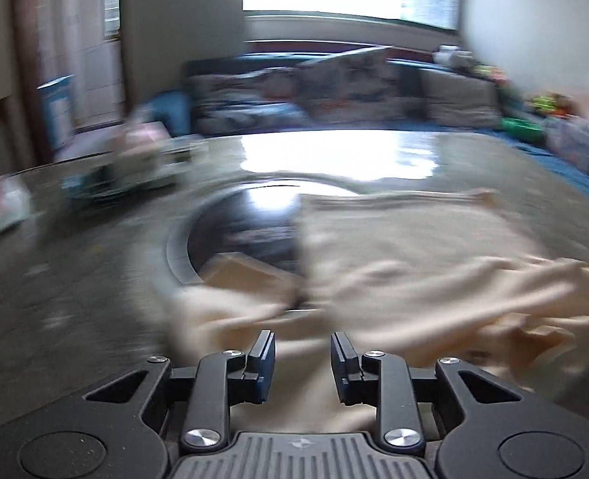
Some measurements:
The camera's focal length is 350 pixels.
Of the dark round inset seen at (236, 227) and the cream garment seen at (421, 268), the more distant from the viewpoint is the dark round inset.
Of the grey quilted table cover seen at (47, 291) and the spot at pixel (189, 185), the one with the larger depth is the spot at pixel (189, 185).
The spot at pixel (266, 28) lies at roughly 234 cm from the camera.
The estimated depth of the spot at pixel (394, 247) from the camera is 34 cm.
